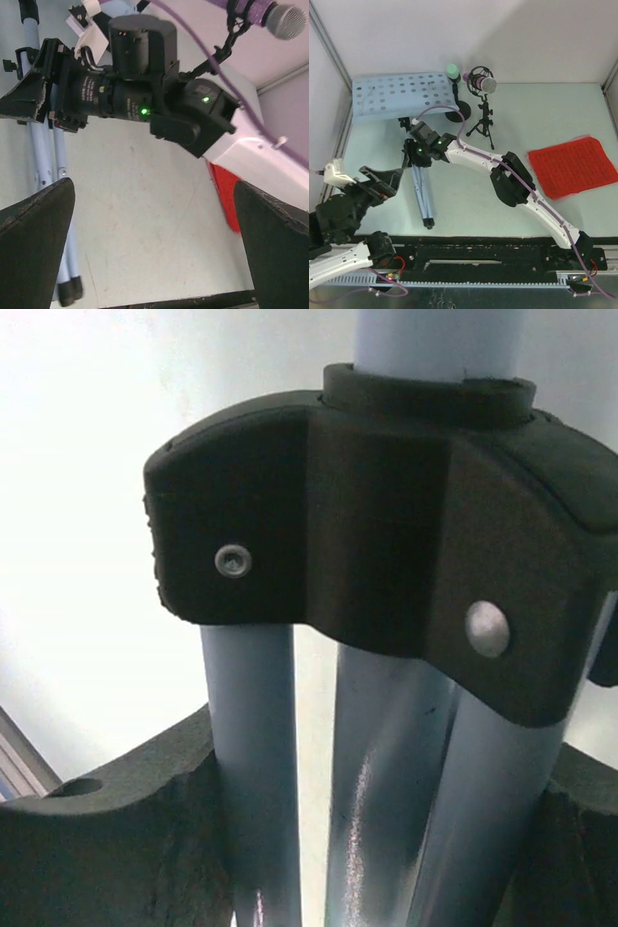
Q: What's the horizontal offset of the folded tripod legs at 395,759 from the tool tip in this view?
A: Right 0.6 centimetres
